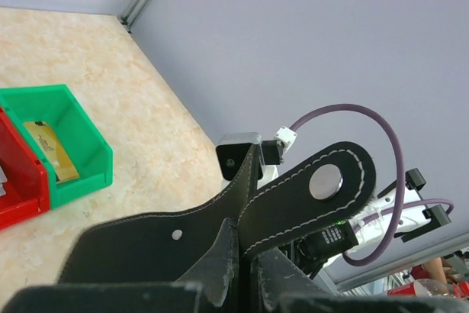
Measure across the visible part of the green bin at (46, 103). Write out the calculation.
Physical size ≈ 18.3 cm
Edges: (33, 87), (88, 192)
Apparent size = √((88 − 33)² + (192 − 87)²) = 119 px
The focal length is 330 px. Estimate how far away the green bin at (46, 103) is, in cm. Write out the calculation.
Distance = focal length × physical size / apparent size = 330 × 18.3 / 119 = 50.7 cm
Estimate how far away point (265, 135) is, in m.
0.933
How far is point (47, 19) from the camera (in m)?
0.714
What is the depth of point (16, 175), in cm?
47.0
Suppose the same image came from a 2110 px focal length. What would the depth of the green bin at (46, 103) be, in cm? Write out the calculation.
Distance = focal length × physical size / apparent size = 2110 × 18.3 / 119 = 324.5 cm
